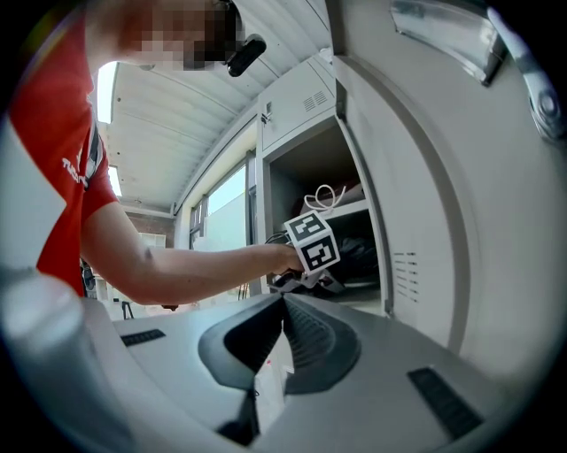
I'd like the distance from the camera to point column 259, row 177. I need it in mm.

Approx. 387 mm.

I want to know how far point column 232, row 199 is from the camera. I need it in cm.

Approx. 203.1 cm.

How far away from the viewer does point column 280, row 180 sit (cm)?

Approx. 45.0 cm.

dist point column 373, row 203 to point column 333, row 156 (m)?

Approx. 0.280 m.

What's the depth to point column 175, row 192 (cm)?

Approx. 294.9 cm.

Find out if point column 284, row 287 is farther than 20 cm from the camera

Yes.

